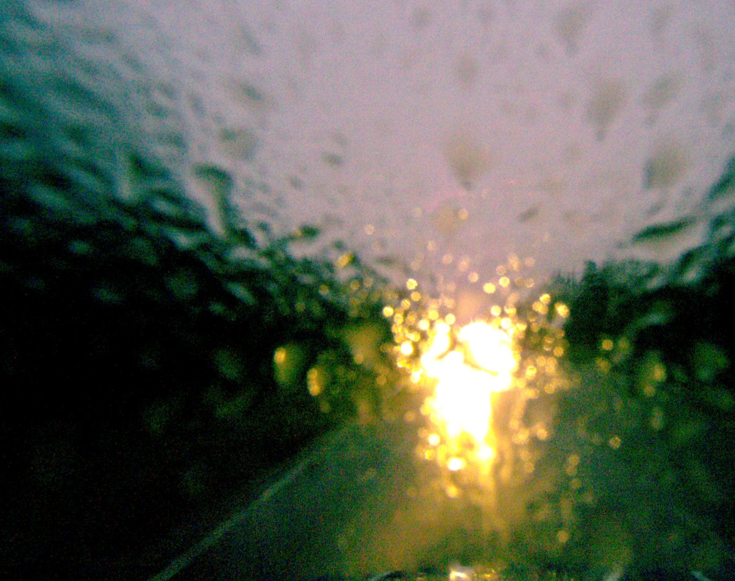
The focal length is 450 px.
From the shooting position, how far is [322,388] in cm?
1710

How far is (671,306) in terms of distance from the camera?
20.2 meters

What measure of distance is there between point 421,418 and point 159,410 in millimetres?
6101

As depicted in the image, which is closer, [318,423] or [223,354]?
[318,423]

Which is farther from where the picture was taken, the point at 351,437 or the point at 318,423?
the point at 318,423

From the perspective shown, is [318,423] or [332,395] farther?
[332,395]

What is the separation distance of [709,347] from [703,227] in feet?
16.8

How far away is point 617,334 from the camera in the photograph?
2741cm

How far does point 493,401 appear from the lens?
11152 mm

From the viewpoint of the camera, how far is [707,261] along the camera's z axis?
63.6 feet

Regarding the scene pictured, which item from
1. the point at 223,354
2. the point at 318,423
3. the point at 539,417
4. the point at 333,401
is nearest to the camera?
the point at 539,417

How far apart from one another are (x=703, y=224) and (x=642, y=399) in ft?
40.3

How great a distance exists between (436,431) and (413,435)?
1.42ft

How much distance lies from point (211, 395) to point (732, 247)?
63.2ft

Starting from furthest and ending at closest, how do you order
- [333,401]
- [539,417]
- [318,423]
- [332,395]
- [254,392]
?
[254,392], [332,395], [333,401], [318,423], [539,417]

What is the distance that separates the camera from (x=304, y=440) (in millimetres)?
7767

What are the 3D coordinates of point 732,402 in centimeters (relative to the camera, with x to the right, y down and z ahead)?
(800, 243, 847)

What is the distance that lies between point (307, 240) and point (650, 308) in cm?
5200

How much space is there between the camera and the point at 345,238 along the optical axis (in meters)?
45.8

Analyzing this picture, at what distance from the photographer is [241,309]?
18655 millimetres

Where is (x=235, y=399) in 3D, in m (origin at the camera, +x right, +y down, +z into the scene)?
(-3.90, 3.34, 14.67)

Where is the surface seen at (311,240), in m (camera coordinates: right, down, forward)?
(-7.62, -6.92, 69.86)

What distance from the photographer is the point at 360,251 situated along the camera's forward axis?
4716 centimetres
